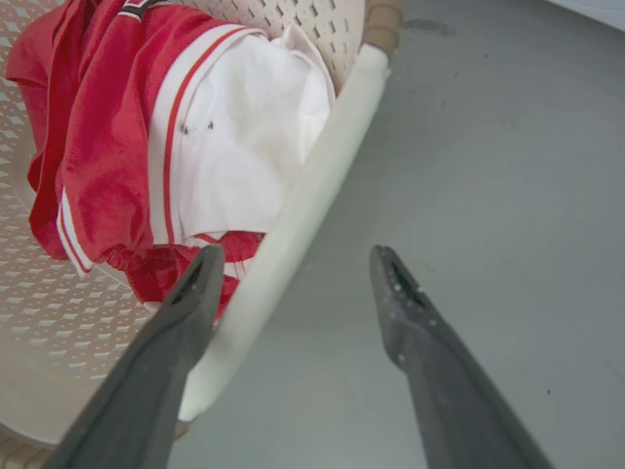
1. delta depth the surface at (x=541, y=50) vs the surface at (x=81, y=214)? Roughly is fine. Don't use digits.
Eight centimetres
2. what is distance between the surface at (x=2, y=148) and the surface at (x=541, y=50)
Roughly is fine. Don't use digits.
Forty-three centimetres
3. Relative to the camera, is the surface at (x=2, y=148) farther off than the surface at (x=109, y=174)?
Yes
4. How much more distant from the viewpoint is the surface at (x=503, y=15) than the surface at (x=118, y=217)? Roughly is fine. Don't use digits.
Six centimetres
